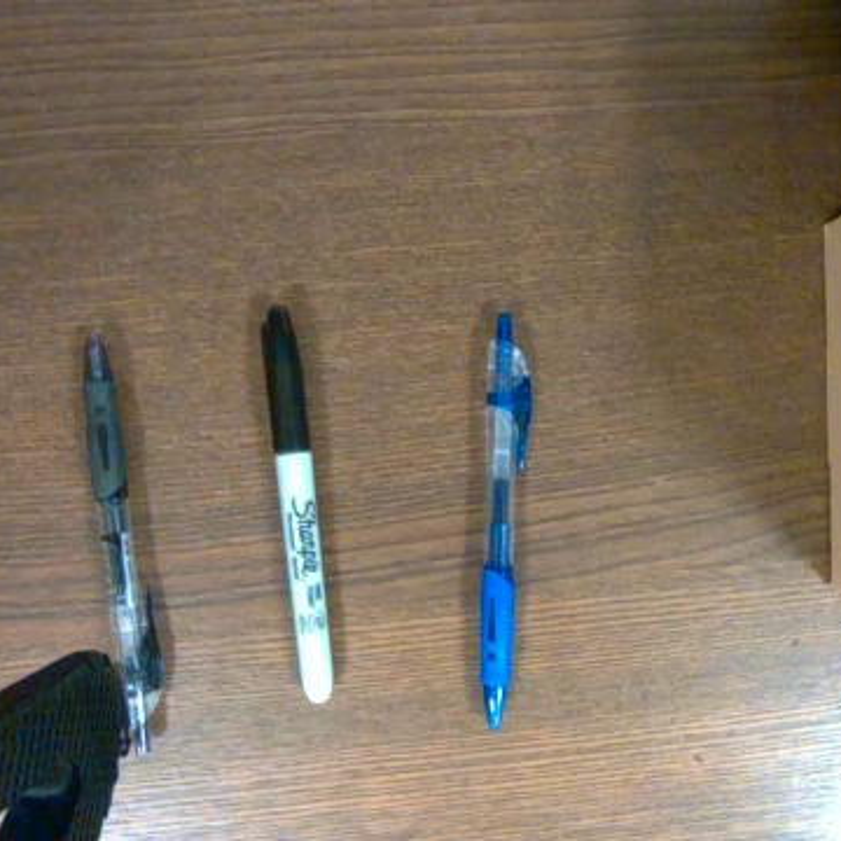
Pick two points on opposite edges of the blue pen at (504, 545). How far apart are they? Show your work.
True size ~ 13.9 cm
Opposite edges: (500, 725), (511, 326)
Size in the image = sqrt((511 - 500)**2 + (725 - 326)**2) = 399 px
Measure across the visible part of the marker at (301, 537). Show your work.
True size ~ 13.7 cm
Opposite edges: (276, 306), (320, 701)
Size in the image = sqrt((320 - 276)**2 + (701 - 306)**2) = 397 px
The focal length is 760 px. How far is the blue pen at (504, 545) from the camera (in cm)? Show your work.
Depth = focal length * true size / size in the image = 760 * 13.9 / 399 = 26.5 cm
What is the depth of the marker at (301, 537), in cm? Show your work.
Depth = focal length * true size / size in the image = 760 * 13.7 / 397 = 26.2 cm
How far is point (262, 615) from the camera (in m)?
0.266
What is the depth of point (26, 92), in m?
0.266
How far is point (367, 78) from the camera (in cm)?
27.2
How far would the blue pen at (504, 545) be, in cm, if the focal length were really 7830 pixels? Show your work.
Depth = focal length * true size / size in the image = 7830 * 13.9 / 399 = 272.8 cm
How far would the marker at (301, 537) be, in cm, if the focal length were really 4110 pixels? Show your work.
Depth = focal length * true size / size in the image = 4110 * 13.7 / 397 = 141.8 cm
